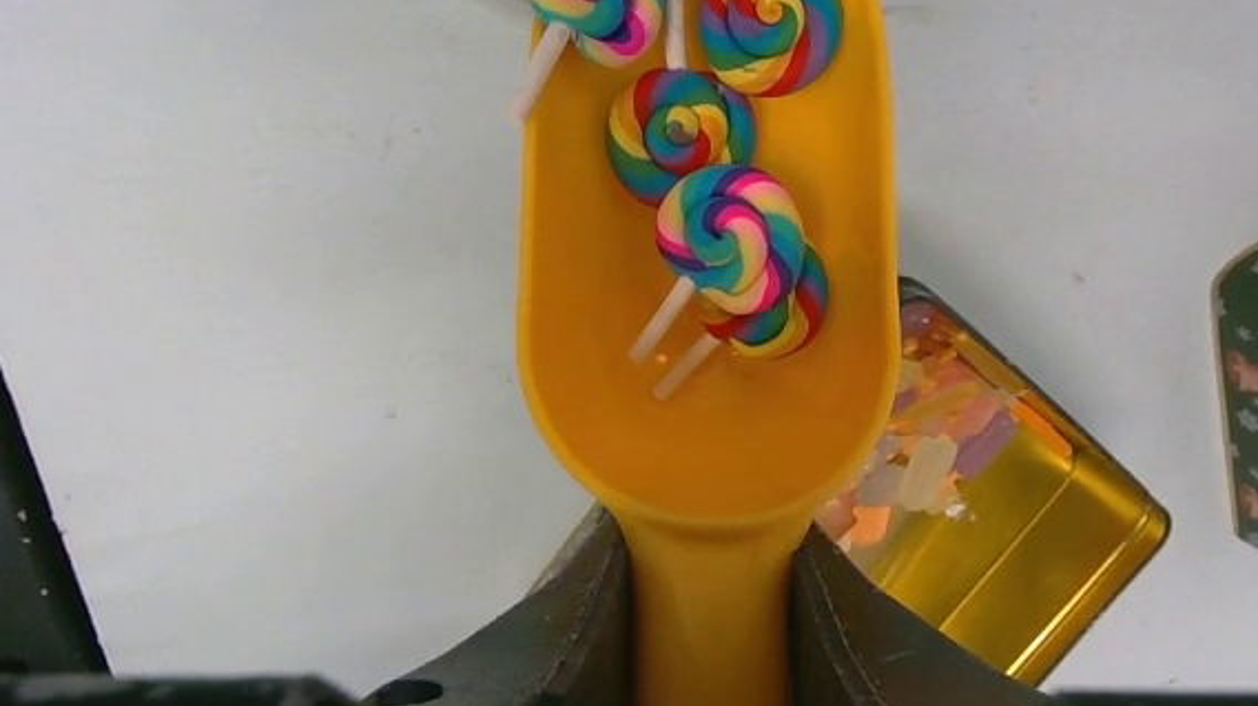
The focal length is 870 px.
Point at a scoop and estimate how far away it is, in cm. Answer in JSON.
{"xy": [712, 474], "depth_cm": 12.7}
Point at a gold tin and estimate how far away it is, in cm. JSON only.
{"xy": [991, 516], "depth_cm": 34.7}
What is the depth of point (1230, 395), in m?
0.36
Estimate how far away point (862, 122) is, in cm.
14.4
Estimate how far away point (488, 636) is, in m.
0.09
